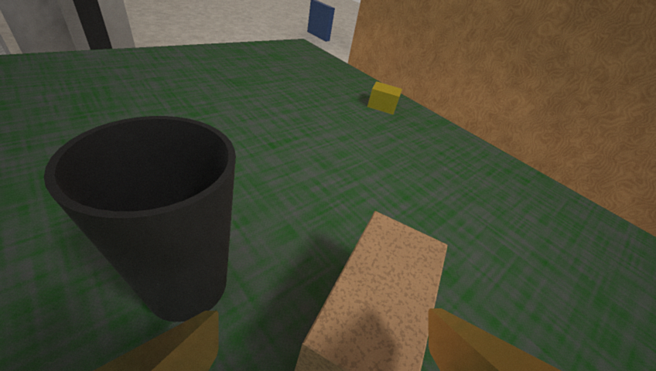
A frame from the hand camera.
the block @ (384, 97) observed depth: 42 cm
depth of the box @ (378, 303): 14 cm
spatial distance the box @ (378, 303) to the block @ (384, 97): 34 cm
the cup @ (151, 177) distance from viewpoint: 16 cm
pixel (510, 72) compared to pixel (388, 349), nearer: pixel (388, 349)
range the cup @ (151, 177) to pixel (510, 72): 58 cm
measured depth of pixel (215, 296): 18 cm
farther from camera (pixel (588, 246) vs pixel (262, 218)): pixel (588, 246)
